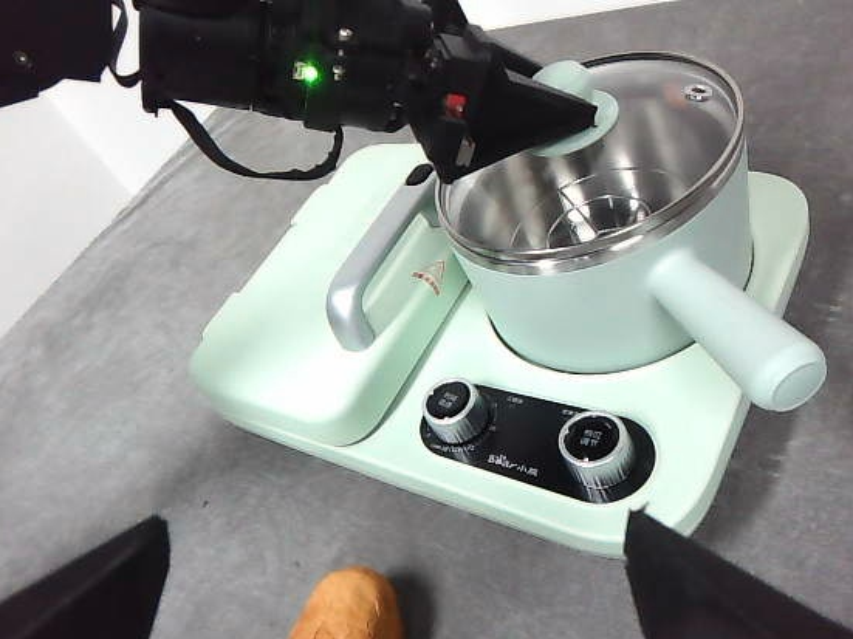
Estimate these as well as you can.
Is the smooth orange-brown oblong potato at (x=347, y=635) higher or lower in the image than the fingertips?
Lower

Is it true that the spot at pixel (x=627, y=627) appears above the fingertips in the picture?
No

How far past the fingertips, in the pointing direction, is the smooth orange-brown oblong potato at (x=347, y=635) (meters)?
0.182 m

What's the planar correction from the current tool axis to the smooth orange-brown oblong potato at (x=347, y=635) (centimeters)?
Left by 2.6 cm; down by 18.6 cm

